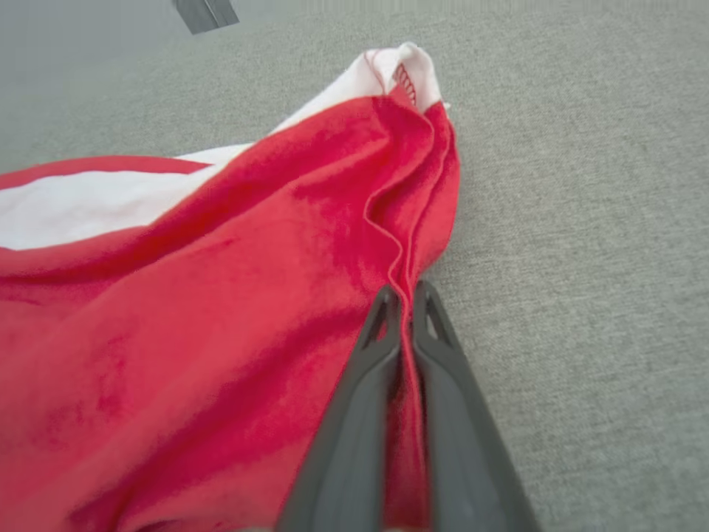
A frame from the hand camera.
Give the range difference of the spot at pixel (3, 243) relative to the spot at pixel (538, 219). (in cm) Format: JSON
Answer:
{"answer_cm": 3.8}
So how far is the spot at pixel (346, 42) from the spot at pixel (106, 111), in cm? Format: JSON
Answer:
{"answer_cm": 14.8}
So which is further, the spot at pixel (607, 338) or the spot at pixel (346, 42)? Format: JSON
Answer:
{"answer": "spot at pixel (346, 42)"}
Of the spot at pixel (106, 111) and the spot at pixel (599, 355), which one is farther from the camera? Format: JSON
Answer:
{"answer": "spot at pixel (106, 111)"}
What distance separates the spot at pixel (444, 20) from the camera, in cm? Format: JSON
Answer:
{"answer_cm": 20.2}
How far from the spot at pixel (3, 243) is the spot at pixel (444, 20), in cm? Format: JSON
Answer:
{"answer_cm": 24.3}
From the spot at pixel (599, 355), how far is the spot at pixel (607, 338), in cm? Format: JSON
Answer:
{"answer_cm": 0.6}
